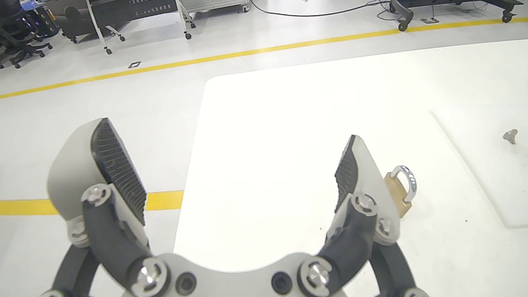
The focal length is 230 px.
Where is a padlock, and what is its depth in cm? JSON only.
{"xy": [402, 197], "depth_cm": 24.5}
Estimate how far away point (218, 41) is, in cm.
249.6
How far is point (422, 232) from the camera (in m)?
0.243
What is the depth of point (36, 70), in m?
2.895
